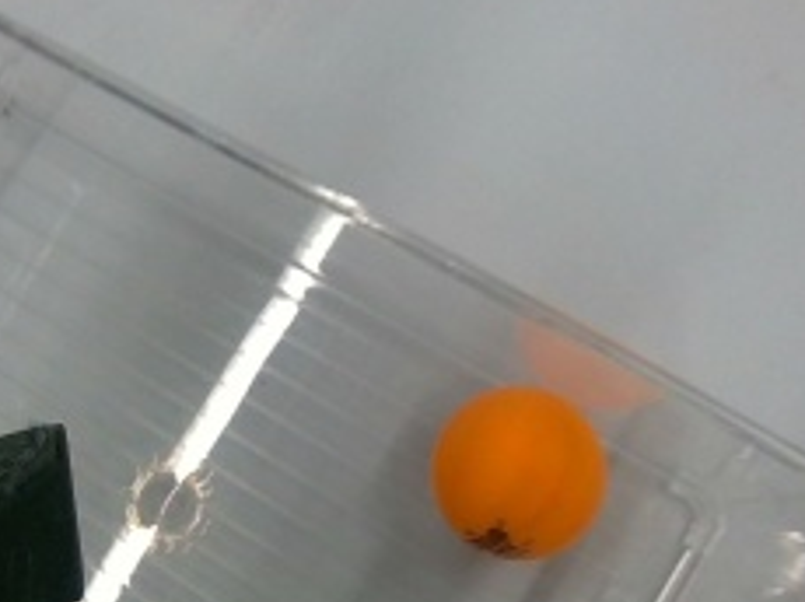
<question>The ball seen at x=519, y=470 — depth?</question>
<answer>164 mm.</answer>
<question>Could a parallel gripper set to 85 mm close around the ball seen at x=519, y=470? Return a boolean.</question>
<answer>True</answer>
